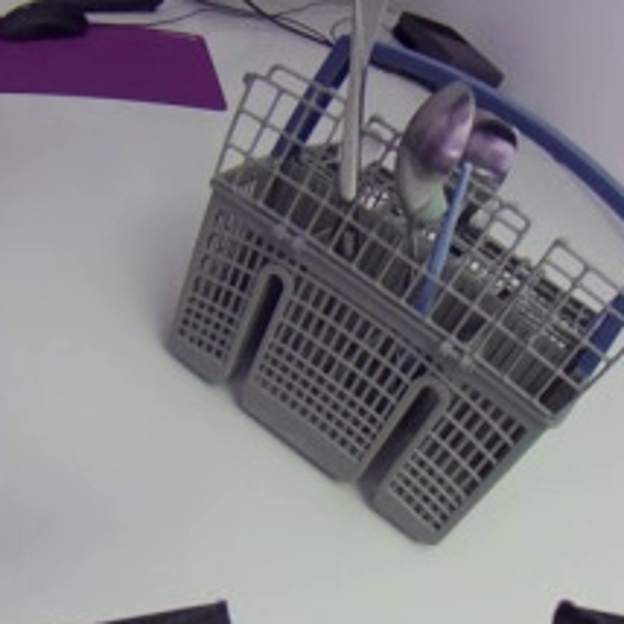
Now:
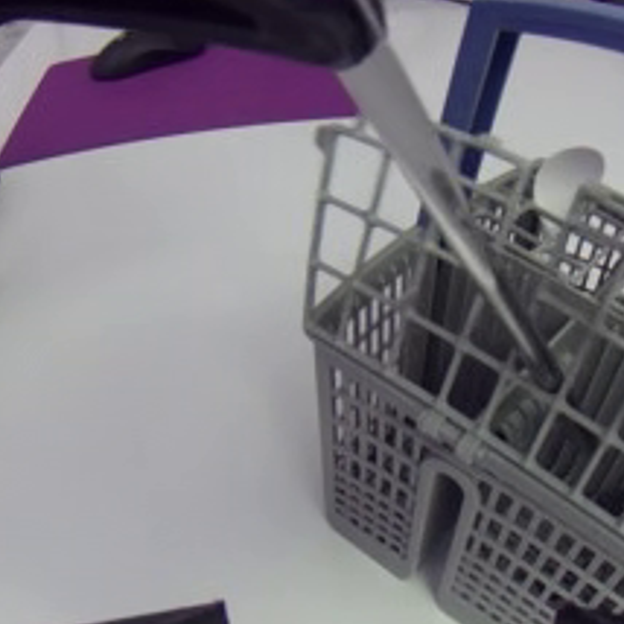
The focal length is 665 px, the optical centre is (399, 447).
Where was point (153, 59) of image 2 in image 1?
[46, 31]
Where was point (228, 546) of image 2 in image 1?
[89, 371]
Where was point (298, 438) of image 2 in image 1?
[148, 307]
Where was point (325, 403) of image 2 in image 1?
[201, 242]
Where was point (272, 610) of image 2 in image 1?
[127, 405]
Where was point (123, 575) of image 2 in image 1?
[21, 375]
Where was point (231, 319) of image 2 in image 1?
[103, 229]
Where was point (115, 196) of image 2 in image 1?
[15, 132]
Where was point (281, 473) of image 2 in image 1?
[136, 326]
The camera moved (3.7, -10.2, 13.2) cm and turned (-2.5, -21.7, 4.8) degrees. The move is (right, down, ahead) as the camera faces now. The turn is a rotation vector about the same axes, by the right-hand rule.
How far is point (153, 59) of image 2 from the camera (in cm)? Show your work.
Match in image 1: (46, 31)
Lens distortion: too large to triangulate
Depth by eye ≈ 55.7 cm
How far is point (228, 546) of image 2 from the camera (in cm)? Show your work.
Match in image 1: (89, 371)
Lens distortion: too large to triangulate
Depth by eye ≈ 28.1 cm
